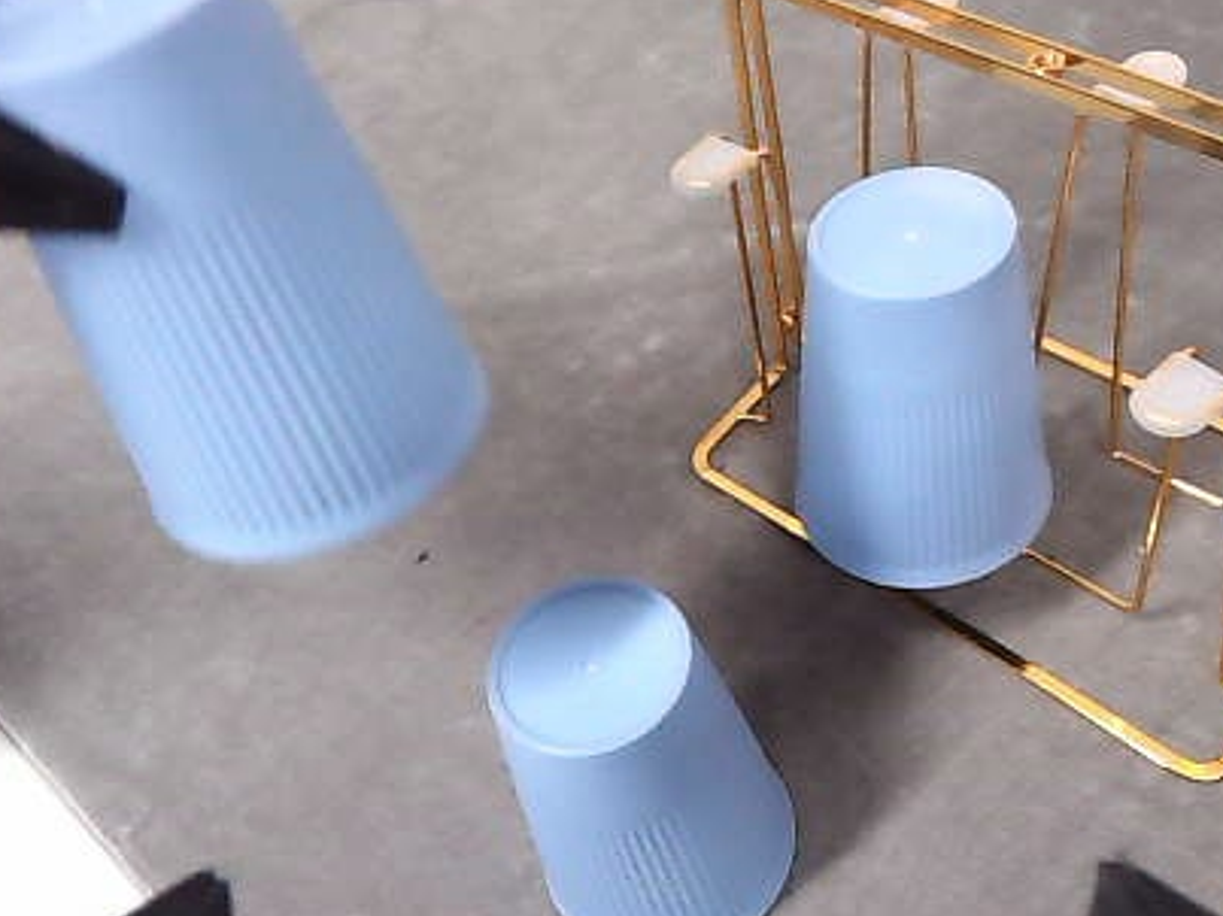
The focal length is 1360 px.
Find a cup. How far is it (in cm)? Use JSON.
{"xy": [289, 377], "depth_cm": 22.9}
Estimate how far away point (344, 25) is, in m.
0.776
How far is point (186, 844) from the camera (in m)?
0.478
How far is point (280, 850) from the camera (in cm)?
46.9
